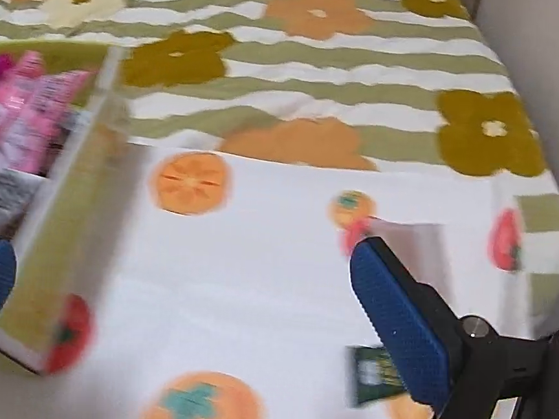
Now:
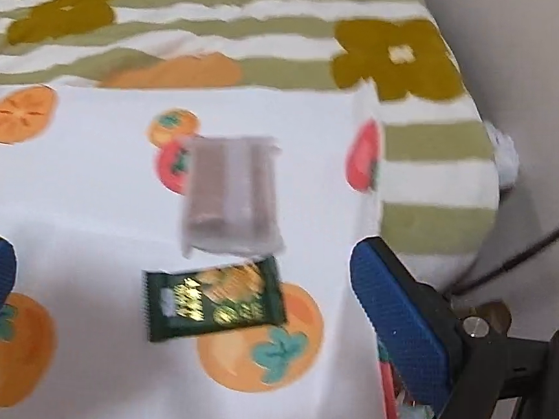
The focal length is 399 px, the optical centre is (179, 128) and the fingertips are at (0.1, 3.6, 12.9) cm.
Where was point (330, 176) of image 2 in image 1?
[481, 257]
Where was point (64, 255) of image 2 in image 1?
[265, 334]
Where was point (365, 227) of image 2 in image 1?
[515, 304]
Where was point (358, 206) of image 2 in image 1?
[505, 284]
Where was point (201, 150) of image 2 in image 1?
[393, 236]
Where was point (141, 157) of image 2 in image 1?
[324, 236]
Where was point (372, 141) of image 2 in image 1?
[512, 227]
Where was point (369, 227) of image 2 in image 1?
[519, 303]
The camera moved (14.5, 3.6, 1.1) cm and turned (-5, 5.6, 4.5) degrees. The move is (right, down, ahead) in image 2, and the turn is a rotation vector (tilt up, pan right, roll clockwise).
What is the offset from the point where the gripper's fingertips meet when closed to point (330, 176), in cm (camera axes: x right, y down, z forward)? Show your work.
Same point in image 1: (481, 257)
Lens distortion: too large to triangulate
Depth ≈ 31.9 cm
Right of the camera ≈ 12.8 cm
Down from the camera ≈ 4.1 cm
From the fingertips = (right, down, depth) − fingertips = (12.8, 4.1, 31.9) − (0.1, 3.6, 12.9) = (12.7, 0.5, 19.0) cm
Is that point where the fingertips would close? no
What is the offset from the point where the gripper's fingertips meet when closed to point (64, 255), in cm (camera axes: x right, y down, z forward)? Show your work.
Same point in image 1: (265, 334)
Lens distortion: too large to triangulate
Depth ≈ 29.7 cm
Right of the camera ≈ -9.2 cm
Down from the camera ≈ 10.1 cm
From the fingertips = (right, down, depth) − fingertips = (-9.2, 10.1, 29.7) − (0.1, 3.6, 12.9) = (-9.3, 6.5, 16.8) cm
Is that point where the fingertips would close? no
